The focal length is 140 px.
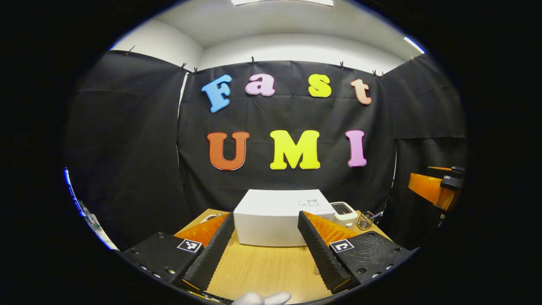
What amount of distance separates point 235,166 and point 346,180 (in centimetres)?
78.6

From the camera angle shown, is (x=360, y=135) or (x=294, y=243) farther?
(x=360, y=135)

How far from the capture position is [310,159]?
34.43 inches

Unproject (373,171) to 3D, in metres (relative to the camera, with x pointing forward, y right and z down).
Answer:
(0.791, 0.785, 0.138)

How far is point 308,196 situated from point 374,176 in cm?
63.8

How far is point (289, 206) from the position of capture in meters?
0.49

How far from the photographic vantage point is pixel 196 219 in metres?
0.66

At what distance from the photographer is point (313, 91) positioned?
864mm

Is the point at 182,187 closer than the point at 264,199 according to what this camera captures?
No

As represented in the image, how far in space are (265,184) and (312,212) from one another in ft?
1.56

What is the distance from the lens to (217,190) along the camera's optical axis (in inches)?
34.46

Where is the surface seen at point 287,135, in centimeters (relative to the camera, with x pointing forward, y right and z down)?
(89.4, 12.4, -15.1)

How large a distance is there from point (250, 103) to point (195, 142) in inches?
20.24

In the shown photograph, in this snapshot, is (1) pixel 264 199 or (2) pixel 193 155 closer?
(1) pixel 264 199

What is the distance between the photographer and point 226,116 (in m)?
0.91

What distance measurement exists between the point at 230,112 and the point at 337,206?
0.97m

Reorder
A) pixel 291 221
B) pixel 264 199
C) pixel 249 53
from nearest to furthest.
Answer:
1. pixel 291 221
2. pixel 264 199
3. pixel 249 53

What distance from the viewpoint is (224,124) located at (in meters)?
0.91

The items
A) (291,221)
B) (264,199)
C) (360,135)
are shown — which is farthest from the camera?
(360,135)

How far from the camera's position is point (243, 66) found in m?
0.90

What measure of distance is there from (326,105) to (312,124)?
21.0 centimetres

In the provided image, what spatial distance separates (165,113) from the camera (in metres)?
0.71

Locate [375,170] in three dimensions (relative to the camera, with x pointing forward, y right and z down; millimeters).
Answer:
(782, 796, 131)
